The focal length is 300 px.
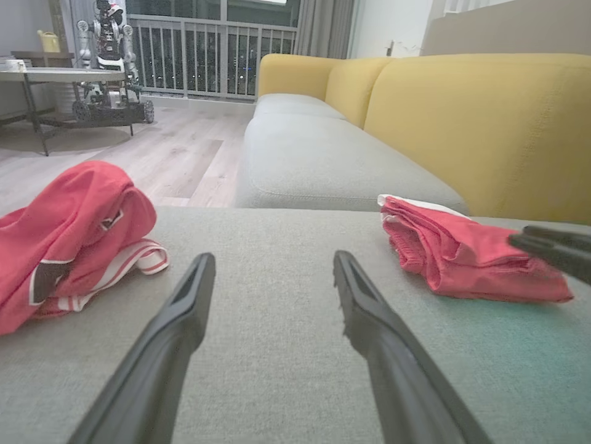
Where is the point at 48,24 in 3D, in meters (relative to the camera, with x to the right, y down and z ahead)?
(-2.305, -1.847, 2.502)

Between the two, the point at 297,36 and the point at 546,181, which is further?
the point at 297,36

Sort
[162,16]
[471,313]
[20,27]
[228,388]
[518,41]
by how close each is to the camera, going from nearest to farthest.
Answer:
[228,388] → [471,313] → [518,41] → [20,27] → [162,16]

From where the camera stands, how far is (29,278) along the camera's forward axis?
0.219 metres

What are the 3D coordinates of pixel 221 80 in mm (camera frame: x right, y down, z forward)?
(-913, -1747, 3618)

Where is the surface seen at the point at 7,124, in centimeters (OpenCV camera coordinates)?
(-239.2, -80.6, 222.9)

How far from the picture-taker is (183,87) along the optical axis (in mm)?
3621

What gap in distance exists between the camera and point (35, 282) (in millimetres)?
221

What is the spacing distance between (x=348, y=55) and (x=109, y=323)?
12.111ft

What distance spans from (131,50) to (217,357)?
121.10 inches

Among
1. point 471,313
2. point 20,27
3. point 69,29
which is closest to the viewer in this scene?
point 471,313

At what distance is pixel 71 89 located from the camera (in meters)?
2.488

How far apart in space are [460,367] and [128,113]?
2.907 m

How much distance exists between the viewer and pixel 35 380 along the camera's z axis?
0.208 metres

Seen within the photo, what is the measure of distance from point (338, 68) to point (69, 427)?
8.581ft

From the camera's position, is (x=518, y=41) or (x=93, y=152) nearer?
(x=518, y=41)

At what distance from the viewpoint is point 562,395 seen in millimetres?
250

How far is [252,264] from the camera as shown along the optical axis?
0.350 m

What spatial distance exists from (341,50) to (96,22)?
7.985 feet

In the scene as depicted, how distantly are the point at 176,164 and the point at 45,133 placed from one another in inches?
47.51

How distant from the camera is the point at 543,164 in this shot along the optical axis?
0.673 m

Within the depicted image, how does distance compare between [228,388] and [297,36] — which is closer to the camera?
[228,388]

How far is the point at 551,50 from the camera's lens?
3.081 ft
